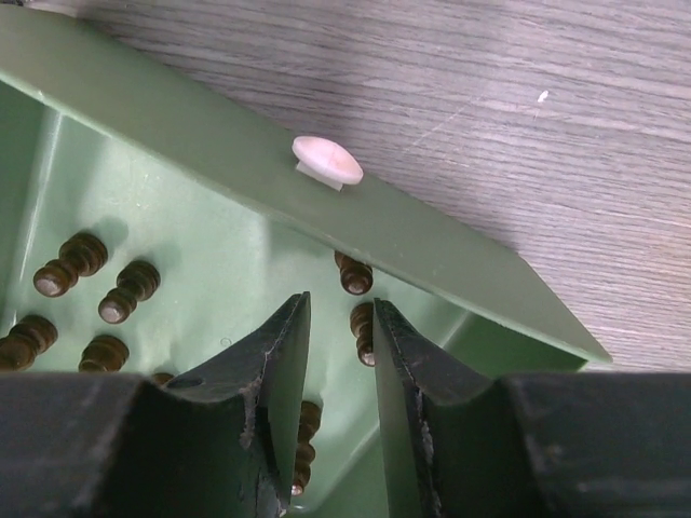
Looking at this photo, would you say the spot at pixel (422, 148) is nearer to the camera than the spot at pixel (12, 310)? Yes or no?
yes

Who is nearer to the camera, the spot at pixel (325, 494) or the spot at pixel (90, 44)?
It's the spot at pixel (90, 44).

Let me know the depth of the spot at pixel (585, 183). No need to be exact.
Somewhere near 16cm.

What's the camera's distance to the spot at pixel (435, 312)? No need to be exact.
Estimated at 18cm.

